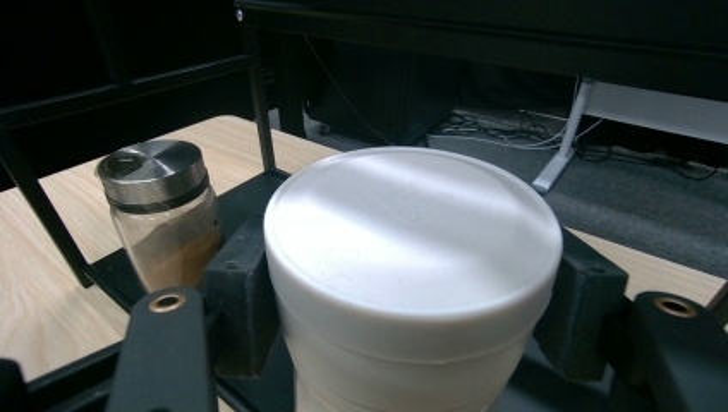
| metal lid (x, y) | column 157, row 177 |
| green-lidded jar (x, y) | Green-lidded jar not found |
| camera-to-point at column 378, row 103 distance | 141 cm |
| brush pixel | No brush in this image |
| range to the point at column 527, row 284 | 6 cm |
